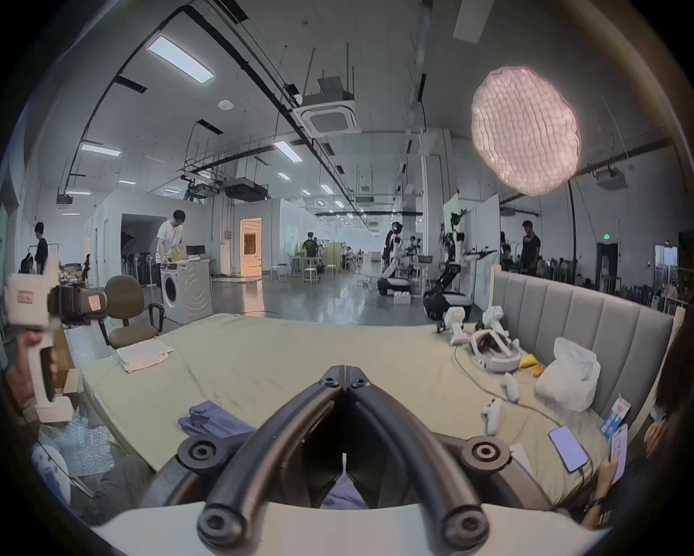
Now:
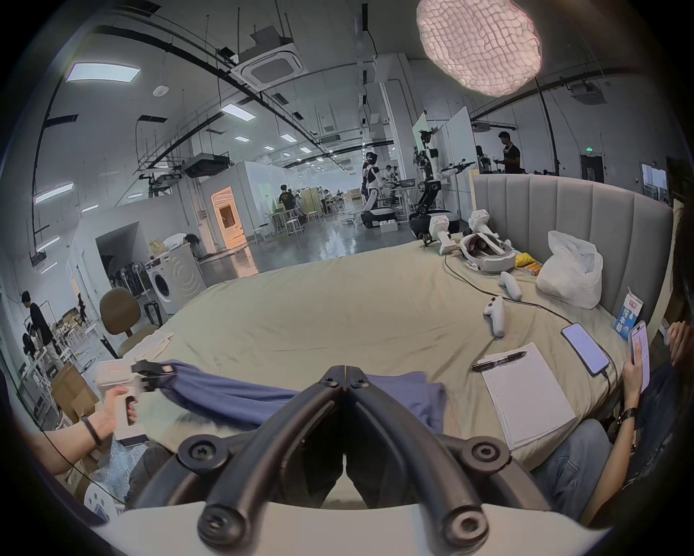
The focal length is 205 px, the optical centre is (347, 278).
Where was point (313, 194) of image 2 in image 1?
[336, 248]
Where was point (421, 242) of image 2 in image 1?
[434, 328]
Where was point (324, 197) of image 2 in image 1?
[345, 253]
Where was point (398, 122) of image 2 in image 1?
[430, 196]
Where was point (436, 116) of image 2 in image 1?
[466, 196]
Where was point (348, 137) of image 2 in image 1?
[381, 200]
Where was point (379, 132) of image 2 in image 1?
[411, 202]
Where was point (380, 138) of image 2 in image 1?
[410, 208]
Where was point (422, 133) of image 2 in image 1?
[452, 215]
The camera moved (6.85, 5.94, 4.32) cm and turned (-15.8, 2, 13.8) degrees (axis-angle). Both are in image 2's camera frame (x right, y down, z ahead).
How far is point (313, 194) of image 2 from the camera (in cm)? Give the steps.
Match in image 1: (336, 248)
Lens distortion: small
With the camera's turn undone = (336, 248) rotated by (15.8, -2, -13.8) degrees = (313, 191)
Parallax in y = 191 - 194 = -3 px, too small to triangulate
Estimated depth: about 662.2 cm
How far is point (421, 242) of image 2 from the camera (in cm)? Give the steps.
Match in image 1: (434, 328)
Lens distortion: small
With the camera's turn undone = (434, 328) rotated by (15.8, -2, -13.8) degrees = (427, 250)
Parallax in y = 250 - 242 = 8 px, too small to triangulate
Estimated depth: about 114.6 cm
